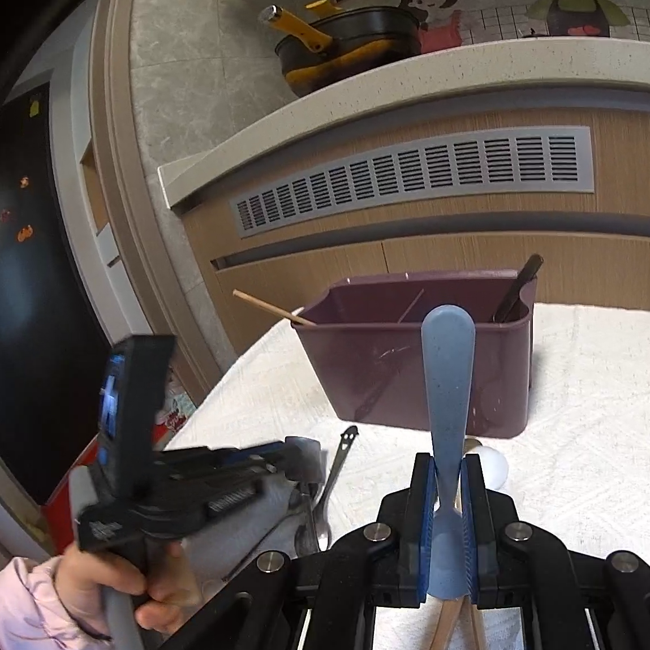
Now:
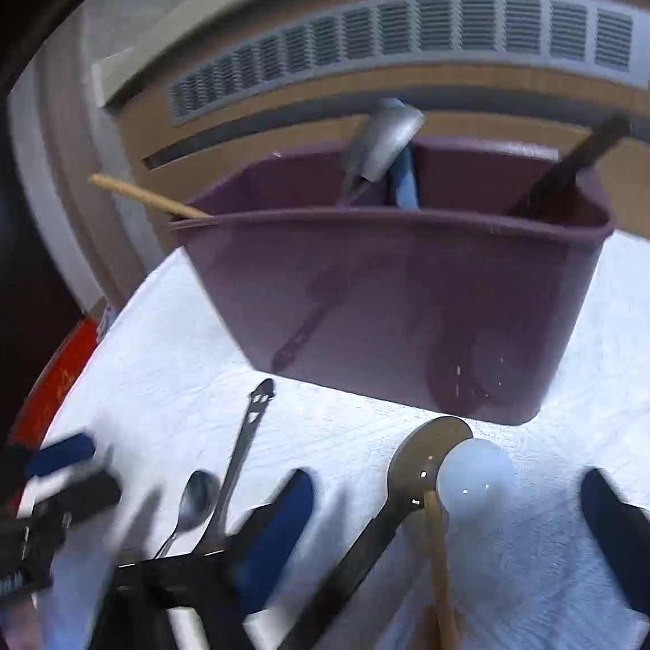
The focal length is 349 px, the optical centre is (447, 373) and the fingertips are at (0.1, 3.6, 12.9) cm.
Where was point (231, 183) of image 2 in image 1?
[324, 301]
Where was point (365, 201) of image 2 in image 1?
[409, 315]
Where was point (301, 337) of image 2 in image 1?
[373, 398]
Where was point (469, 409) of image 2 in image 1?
[482, 432]
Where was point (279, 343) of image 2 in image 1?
[359, 403]
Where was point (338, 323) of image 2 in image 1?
[397, 388]
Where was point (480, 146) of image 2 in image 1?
[473, 274]
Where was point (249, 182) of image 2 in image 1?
[333, 300]
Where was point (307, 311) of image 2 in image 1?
[380, 380]
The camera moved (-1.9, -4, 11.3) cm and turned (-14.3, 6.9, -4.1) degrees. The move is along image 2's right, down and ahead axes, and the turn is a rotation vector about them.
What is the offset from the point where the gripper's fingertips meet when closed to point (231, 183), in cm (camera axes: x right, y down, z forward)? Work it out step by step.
Same point in image 1: (324, 301)
Lens distortion: too large to triangulate
Depth ≈ 14.3 cm
Right of the camera ≈ -11.8 cm
Down from the camera ≈ -10.4 cm
From the fingertips = (right, down, depth) - fingertips = (-11.8, -10.4, 14.3) - (0.1, 3.6, 12.9) = (-11.9, -14.0, 1.4) cm
Between the fingers? no
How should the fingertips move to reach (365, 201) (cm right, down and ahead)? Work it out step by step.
Same point in image 1: (409, 315)
Lens distortion: too large to triangulate
Depth ≈ 13.8 cm
Right of the camera ≈ -3.6 cm
Down from the camera ≈ -7.6 cm
From the fingertips = (right, down, depth) - fingertips = (-3.6, -7.6, 13.8) - (0.1, 3.6, 12.9) = (-3.7, -11.2, 0.9) cm
Between the fingers? no
